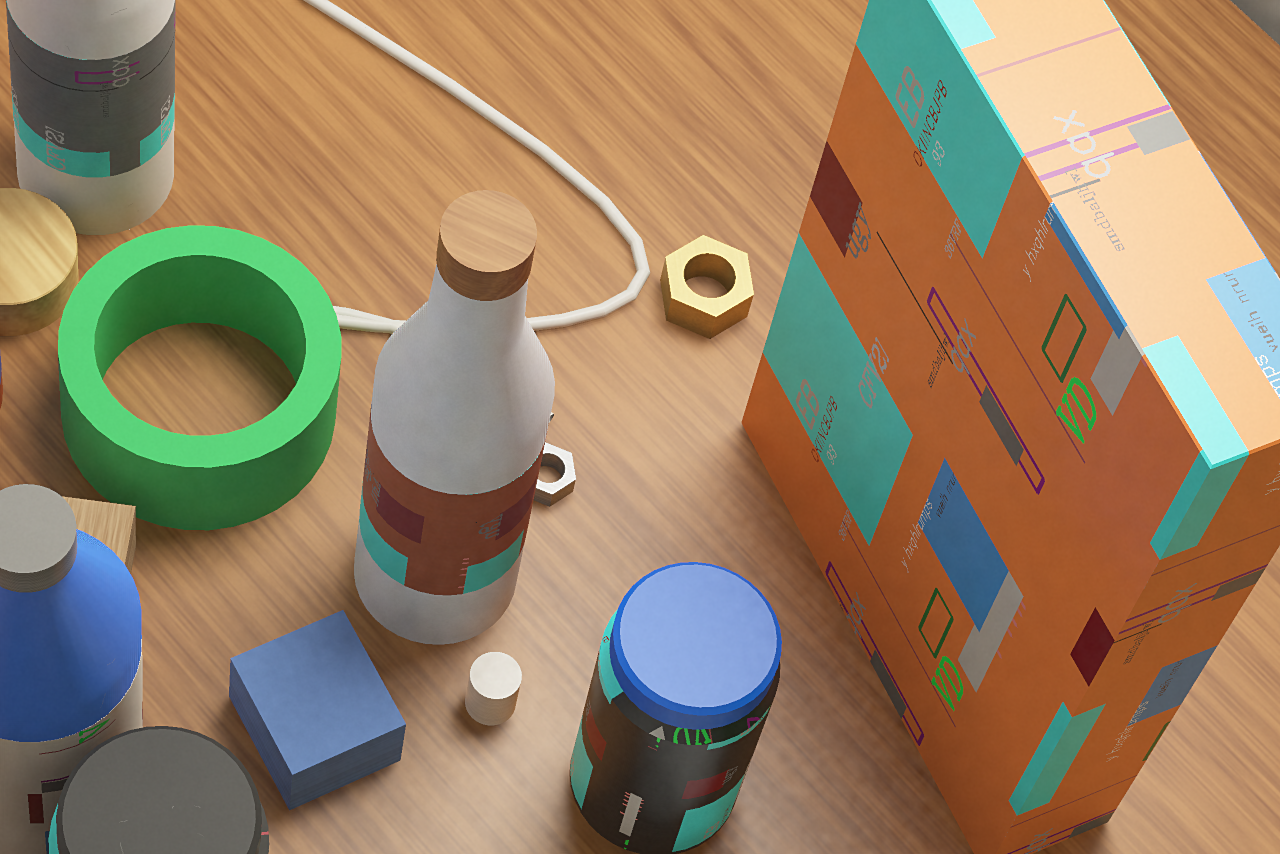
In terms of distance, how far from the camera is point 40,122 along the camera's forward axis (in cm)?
124.0

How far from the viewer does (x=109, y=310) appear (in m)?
1.236

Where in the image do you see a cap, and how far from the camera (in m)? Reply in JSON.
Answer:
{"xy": [493, 688], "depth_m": 1.198}

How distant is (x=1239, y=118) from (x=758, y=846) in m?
0.390

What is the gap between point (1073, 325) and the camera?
1001 mm

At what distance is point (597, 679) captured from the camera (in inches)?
44.42

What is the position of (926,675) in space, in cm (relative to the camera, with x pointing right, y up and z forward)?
(10.1, -8.8, 120.0)

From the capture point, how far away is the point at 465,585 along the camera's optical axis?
119.0cm

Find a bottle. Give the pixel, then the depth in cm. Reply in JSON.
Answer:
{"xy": [456, 434], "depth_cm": 110.3}

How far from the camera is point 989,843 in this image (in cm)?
119.7

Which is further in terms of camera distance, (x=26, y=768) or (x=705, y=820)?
(x=705, y=820)

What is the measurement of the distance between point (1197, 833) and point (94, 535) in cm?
41.1

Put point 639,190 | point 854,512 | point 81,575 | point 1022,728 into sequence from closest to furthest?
1. point 81,575
2. point 1022,728
3. point 854,512
4. point 639,190

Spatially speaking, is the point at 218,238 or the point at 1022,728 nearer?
the point at 1022,728

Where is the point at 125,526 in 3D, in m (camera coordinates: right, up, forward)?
(-0.182, -0.035, 1.202)

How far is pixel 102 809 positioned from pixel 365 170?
0.354 metres

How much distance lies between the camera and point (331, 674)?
118.4 cm

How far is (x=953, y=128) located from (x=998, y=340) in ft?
0.226

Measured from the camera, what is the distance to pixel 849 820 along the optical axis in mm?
1215
